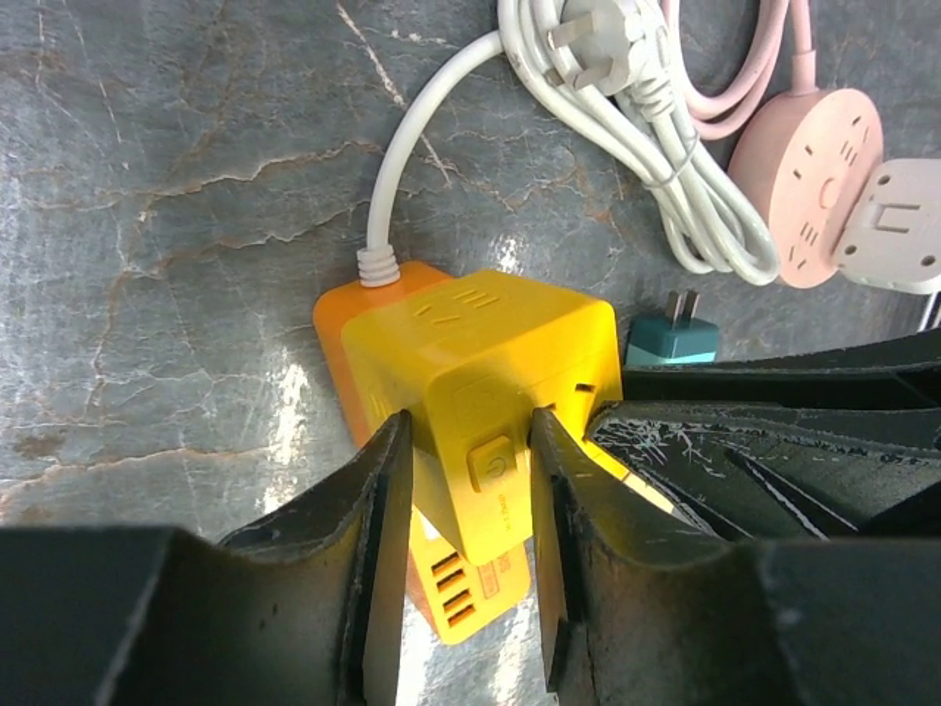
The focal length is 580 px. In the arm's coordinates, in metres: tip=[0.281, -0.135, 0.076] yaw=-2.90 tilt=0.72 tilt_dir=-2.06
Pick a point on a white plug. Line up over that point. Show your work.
White plug: pixel (596, 37)
Where the gripper would land: (472, 427)
Offset right in the picture ≈ 0.081 m
Offset up in the picture ≈ 0.102 m
Picture right, in the arm's axes = (cos(yaw), sin(yaw)) = (cos(-2.90), sin(-2.90)) = (-0.971, -0.239)
Picture up, in the arm's axes = (-sin(yaw), cos(yaw)) = (0.239, -0.971)
Move = offset right * picture right + offset up * picture up = 0.081 * (-0.971, -0.239) + 0.102 * (0.239, -0.971) = (-0.054, -0.118) m
Goal = tip + move = (0.281, -0.135) + (-0.054, -0.118) = (0.227, -0.253) m
Length of the move = sqrt((-0.054)^2 + (-0.118)^2) = 0.130 m
Already lined up (within 0.02 m)? 0.130 >= 0.02, so no
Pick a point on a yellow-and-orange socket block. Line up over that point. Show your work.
Yellow-and-orange socket block: pixel (471, 331)
Where the gripper would land: (472, 427)
Offset right in the picture ≈ 0.005 m
Offset up in the picture ≈ 0.023 m
Picture right, in the arm's axes = (cos(yaw), sin(yaw)) = (cos(-2.90), sin(-2.90)) = (-0.971, -0.239)
Picture up, in the arm's axes = (-sin(yaw), cos(yaw)) = (0.239, -0.971)
Move = offset right * picture right + offset up * picture up = 0.005 * (-0.971, -0.239) + 0.023 * (0.239, -0.971) = (0.001, -0.024) m
Goal = tip + move = (0.281, -0.135) + (0.001, -0.024) = (0.282, -0.159) m
Length of the move = sqrt(0.001^2 + (-0.024)^2) = 0.024 m
Already lined up (within 0.02 m)? 0.024 >= 0.02, so no
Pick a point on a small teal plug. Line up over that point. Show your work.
Small teal plug: pixel (672, 327)
Where the gripper would land: (472, 427)
Offset right in the picture ≈ 0.149 m
Offset up in the picture ≈ -0.017 m (measured in the arm's xy plane; from this camera angle, the point appears above the landing spot)
Picture right, in the arm's axes = (cos(yaw), sin(yaw)) = (cos(-2.90), sin(-2.90)) = (-0.971, -0.239)
Picture up, in the arm's axes = (-sin(yaw), cos(yaw)) = (0.239, -0.971)
Move = offset right * picture right + offset up * picture up = 0.149 * (-0.971, -0.239) + (-0.017) * (0.239, -0.971) = (-0.149, -0.019) m
Goal = tip + move = (0.281, -0.135) + (-0.149, -0.019) = (0.132, -0.154) m
Length of the move = sqrt((-0.149)^2 + (-0.019)^2) = 0.150 m
Already lined up (within 0.02 m)? 0.150 >= 0.02, so no
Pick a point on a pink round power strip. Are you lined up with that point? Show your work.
Pink round power strip: pixel (816, 177)
Where the gripper would land: (472, 427)
Offset right in the picture ≈ 0.231 m
Offset up in the picture ≈ 0.050 m
Picture right, in the arm's axes = (cos(yaw), sin(yaw)) = (cos(-2.90), sin(-2.90)) = (-0.971, -0.239)
Picture up, in the arm's axes = (-sin(yaw), cos(yaw)) = (0.239, -0.971)
Move = offset right * picture right + offset up * picture up = 0.231 * (-0.971, -0.239) + 0.050 * (0.239, -0.971) = (-0.212, -0.104) m
Goal = tip + move = (0.281, -0.135) + (-0.212, -0.104) = (0.069, -0.239) m
Length of the move = sqrt((-0.212)^2 + (-0.104)^2) = 0.236 m
Lined up (within 0.02 m)? 0.236 >= 0.02, so no
